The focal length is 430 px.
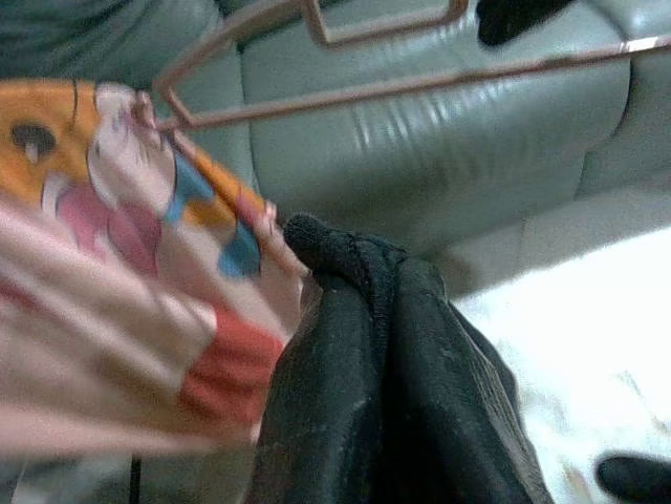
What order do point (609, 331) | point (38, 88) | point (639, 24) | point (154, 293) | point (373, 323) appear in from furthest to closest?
point (609, 331) > point (639, 24) > point (154, 293) > point (38, 88) > point (373, 323)

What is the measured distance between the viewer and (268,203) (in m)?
0.57

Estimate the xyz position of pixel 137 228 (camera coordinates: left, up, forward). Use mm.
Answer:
(186, 20, 394)

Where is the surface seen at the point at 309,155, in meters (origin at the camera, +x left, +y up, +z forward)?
(0.039, 0.124, 0.565)

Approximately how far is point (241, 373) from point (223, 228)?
0.582ft

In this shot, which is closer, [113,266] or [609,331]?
[113,266]

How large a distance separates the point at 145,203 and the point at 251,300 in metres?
0.17

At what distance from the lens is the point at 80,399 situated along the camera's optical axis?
1.318 feet

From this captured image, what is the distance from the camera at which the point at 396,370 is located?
0.06m

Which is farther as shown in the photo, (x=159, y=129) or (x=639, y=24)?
(x=639, y=24)

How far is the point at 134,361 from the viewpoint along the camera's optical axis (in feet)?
1.36

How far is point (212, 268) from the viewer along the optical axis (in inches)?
18.06

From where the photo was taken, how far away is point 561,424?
66.5 cm

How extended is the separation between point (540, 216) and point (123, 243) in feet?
2.56

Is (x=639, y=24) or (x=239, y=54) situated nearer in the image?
(x=639, y=24)

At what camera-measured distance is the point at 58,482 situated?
34.54 inches

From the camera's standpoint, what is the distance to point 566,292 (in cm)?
78.3

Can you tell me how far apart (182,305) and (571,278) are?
0.69 m

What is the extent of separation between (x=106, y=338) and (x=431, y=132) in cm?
43.3

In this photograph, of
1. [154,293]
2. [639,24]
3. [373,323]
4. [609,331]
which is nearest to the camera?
[373,323]

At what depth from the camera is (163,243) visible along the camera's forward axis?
41.4cm

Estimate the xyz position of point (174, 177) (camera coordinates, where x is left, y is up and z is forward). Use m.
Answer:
(0.155, 0.068, 0.402)

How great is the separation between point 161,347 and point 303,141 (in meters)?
0.31
